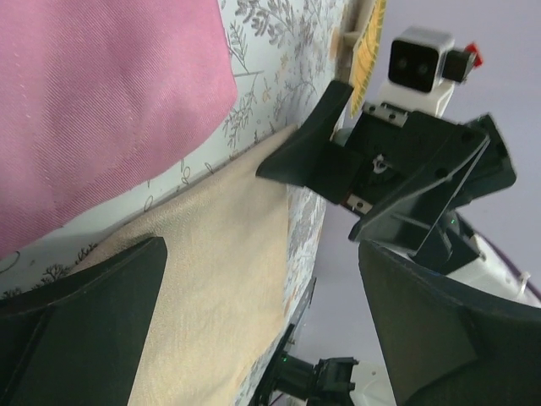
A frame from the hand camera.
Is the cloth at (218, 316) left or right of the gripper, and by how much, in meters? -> 0.03 to the left
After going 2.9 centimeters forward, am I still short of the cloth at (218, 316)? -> Nope
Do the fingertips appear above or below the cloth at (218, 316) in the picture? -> Above
